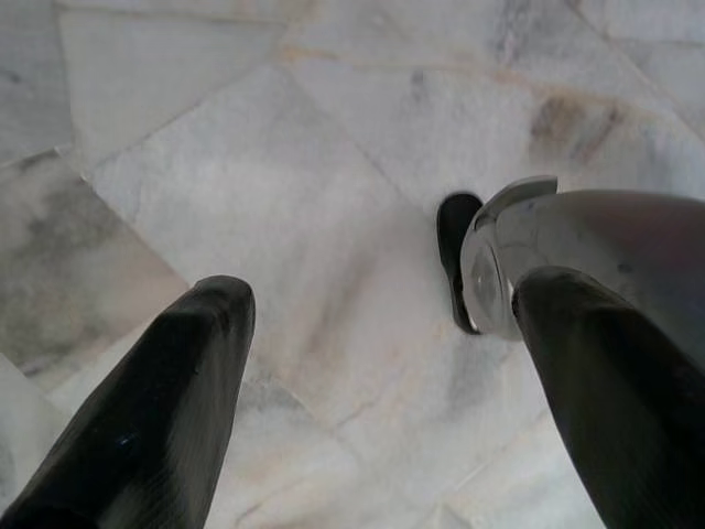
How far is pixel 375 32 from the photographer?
0.591 m

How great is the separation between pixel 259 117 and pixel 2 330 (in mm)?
513

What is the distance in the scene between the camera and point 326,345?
636 millimetres

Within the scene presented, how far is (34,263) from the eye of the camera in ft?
2.178

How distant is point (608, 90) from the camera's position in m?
0.578

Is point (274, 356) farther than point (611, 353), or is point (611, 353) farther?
point (274, 356)

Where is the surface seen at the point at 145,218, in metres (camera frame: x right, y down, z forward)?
(-0.301, -0.065, 0.640)

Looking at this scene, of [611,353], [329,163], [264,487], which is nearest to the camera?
[611,353]

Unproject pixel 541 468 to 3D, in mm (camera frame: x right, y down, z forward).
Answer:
(262, 291, 635)

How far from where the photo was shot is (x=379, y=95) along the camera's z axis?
0.598 m

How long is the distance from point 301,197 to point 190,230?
0.548 feet

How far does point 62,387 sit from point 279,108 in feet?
1.757

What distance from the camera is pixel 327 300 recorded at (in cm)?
62.9

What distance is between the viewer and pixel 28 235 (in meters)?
0.660

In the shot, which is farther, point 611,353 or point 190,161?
point 190,161

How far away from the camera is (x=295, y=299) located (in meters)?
0.633

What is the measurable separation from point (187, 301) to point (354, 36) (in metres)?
0.598

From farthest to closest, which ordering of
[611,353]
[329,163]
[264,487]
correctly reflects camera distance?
[264,487], [329,163], [611,353]

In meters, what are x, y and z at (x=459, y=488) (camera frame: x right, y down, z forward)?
(0.150, 0.325, 0.649)

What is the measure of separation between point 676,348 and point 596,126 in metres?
0.614

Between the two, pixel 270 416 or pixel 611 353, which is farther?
pixel 270 416

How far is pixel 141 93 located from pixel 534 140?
54.2cm

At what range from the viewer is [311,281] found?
2.063 ft
